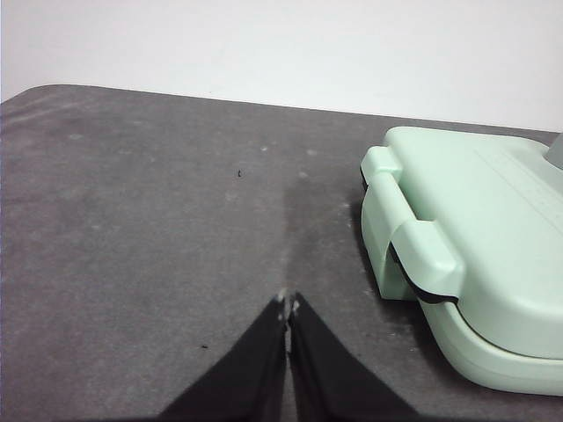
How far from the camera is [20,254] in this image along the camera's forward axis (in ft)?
1.004

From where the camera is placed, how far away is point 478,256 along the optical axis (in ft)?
0.718

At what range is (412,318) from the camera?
291mm

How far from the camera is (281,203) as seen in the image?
0.411 meters

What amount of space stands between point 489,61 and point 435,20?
12.3 cm

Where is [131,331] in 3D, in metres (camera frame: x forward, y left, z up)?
(0.256, 0.100, -0.076)

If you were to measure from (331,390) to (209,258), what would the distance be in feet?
0.865

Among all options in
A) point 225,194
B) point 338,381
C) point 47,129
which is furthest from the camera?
point 47,129

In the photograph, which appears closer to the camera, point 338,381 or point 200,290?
point 338,381

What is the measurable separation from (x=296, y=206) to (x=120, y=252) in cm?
17.4

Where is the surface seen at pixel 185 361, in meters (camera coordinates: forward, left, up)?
(0.241, 0.062, -0.091)

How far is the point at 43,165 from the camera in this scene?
1.397ft

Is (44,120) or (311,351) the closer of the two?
(311,351)

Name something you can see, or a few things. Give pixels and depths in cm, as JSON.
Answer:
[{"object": "grill plate", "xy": [466, 229], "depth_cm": 24.0}]

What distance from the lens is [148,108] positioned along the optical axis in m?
0.614

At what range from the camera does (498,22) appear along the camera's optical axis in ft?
2.115

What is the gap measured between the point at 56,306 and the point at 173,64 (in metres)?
0.500

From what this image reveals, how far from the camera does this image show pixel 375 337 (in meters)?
0.273
